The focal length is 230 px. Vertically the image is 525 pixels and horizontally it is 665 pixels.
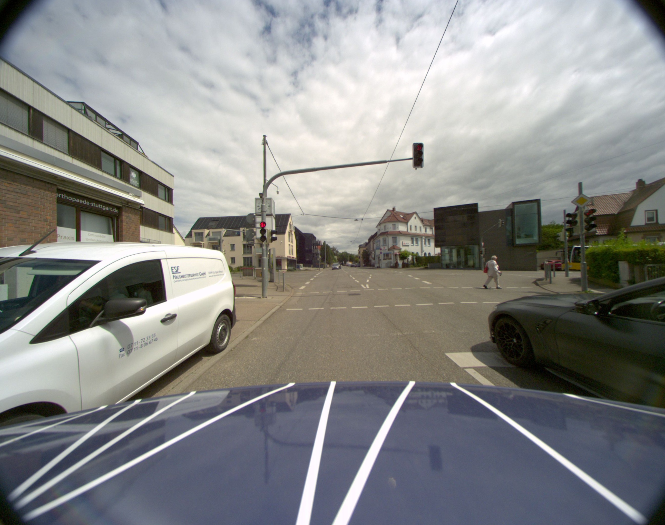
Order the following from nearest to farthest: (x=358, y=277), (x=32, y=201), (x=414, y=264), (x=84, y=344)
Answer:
(x=84, y=344) → (x=32, y=201) → (x=358, y=277) → (x=414, y=264)

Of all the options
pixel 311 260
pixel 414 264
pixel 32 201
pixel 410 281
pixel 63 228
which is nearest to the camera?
pixel 32 201

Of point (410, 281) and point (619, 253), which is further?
point (410, 281)

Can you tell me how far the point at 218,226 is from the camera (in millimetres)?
51041

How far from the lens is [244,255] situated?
48522mm

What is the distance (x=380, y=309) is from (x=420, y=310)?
129 centimetres

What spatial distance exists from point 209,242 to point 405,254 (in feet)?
132

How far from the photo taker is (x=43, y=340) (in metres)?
1.64

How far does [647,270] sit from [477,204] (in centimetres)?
2976

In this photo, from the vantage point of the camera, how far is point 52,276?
6.74ft

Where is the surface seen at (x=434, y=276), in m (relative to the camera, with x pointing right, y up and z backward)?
(8.67, -1.03, -20.18)

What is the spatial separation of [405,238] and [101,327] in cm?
5327

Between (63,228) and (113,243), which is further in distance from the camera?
(113,243)

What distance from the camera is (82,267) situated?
2262mm

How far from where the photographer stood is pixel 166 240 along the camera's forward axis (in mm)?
22938

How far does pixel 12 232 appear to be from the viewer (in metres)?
5.58

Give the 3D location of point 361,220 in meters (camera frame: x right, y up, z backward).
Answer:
(3.68, 6.01, -31.10)

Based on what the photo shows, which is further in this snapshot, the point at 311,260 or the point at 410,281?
the point at 311,260

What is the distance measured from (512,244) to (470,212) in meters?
7.26

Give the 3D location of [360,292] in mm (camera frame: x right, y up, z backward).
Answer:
(1355, -1385, -11924)

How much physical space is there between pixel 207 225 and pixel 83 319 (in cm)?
5704

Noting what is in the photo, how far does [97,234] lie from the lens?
8.04 meters

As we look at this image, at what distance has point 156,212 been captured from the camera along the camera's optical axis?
21.6 metres
